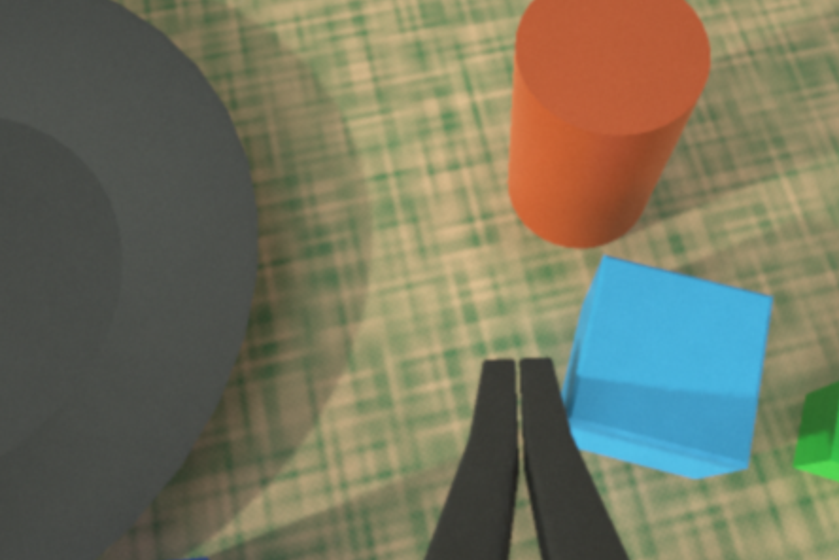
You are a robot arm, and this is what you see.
Before approaching the cube at (x=666, y=369), how far must I move horizontally and vertically to be lined up (cm)? Spell it out.
Right by three centimetres, then up by one centimetre
Tell the distance of the fingers tips to the cylinder at (x=599, y=105). Report lengths in cm. Spell it out.
Seven centimetres
What's the distance to the spot at pixel (x=237, y=250) from the camera position (cm)? Spell it out.
Nineteen centimetres
